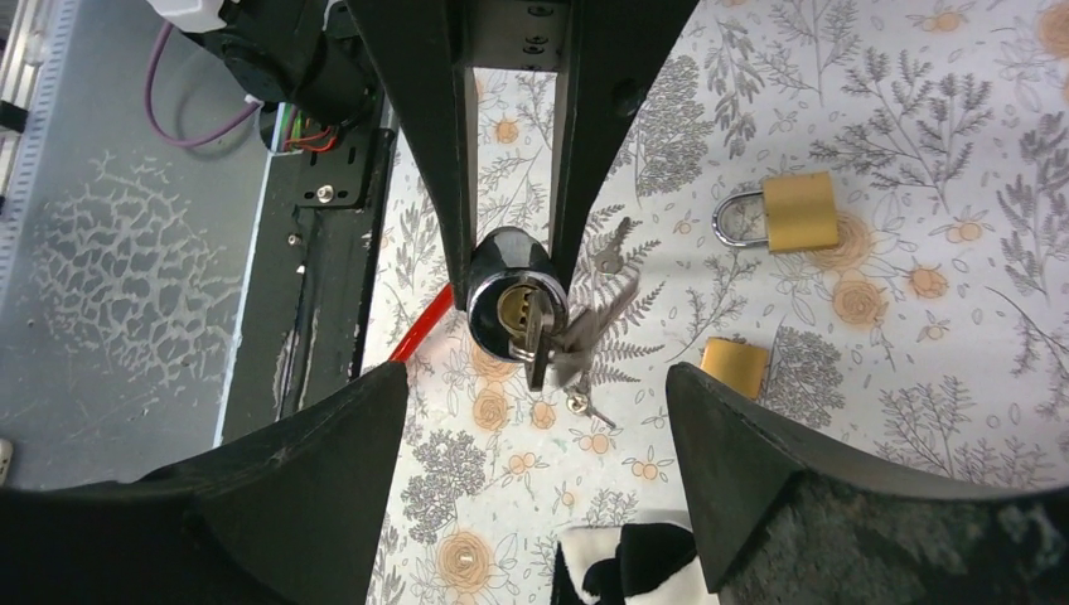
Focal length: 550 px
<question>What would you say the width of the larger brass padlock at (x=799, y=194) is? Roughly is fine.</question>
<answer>47 mm</answer>
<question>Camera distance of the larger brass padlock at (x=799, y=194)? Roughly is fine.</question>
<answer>337 mm</answer>
